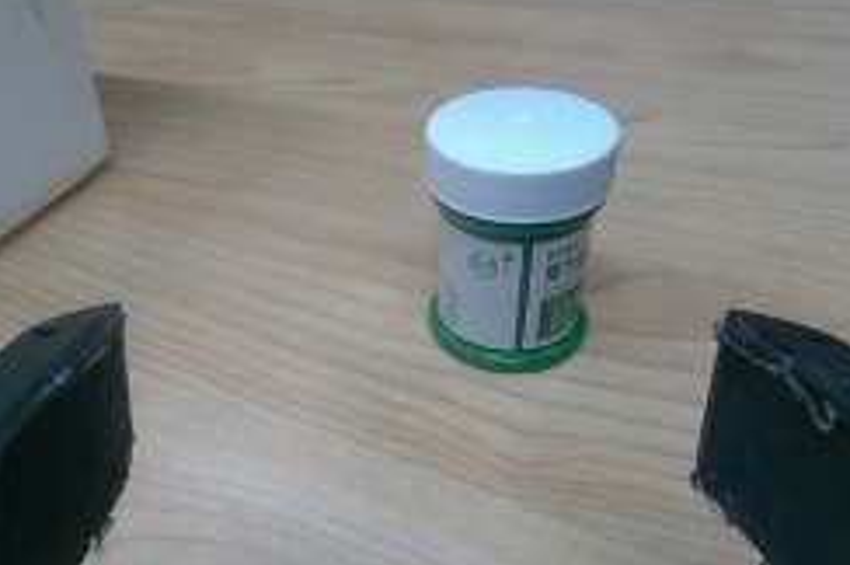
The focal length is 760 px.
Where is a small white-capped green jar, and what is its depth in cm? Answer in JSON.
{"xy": [524, 141], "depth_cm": 15.5}
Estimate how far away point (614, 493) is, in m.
0.151
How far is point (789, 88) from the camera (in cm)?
28.3
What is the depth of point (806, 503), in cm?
7.8
